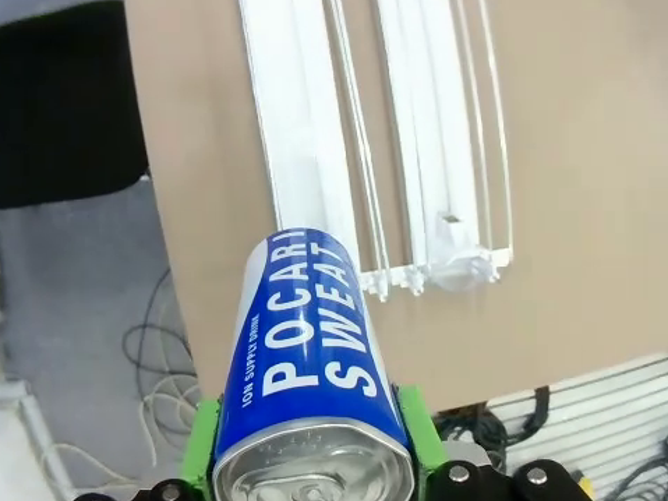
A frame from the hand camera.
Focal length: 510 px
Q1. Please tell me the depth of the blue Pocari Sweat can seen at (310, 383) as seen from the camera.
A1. 4.8 in

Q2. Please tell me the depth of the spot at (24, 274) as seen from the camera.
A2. 52.7 in

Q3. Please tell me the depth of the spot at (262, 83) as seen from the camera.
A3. 16.2 in

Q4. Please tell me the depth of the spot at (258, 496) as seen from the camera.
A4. 4.5 in

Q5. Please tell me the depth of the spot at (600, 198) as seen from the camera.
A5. 18.8 in

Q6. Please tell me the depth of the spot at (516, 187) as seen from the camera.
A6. 18.4 in

